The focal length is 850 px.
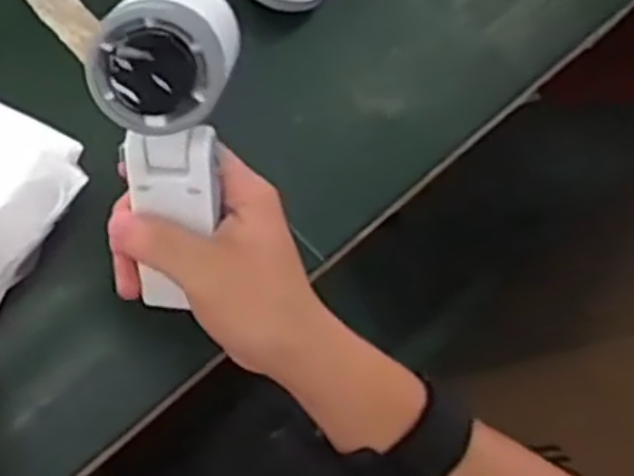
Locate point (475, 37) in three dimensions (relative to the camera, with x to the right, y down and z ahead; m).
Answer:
(0.092, -0.128, 0.578)

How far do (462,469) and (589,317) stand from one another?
0.523 metres

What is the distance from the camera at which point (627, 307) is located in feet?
2.884

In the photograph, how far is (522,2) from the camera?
0.595m

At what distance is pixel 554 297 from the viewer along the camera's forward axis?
1009mm

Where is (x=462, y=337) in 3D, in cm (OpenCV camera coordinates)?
(15.8, 11.5, 115.9)

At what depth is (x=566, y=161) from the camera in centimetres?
138.3

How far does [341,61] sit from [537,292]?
1.842 feet

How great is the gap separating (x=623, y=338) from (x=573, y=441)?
0.208 m

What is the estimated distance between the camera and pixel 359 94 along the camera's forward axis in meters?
0.569

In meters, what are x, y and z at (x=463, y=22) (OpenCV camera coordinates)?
(0.086, -0.140, 0.584)

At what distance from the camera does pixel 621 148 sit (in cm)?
129.1

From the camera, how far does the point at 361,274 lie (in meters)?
1.274

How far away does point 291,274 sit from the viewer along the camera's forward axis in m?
0.418

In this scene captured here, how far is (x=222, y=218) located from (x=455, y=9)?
26.3 centimetres

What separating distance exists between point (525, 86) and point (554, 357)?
44.9 centimetres

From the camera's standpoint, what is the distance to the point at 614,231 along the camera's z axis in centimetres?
98.4
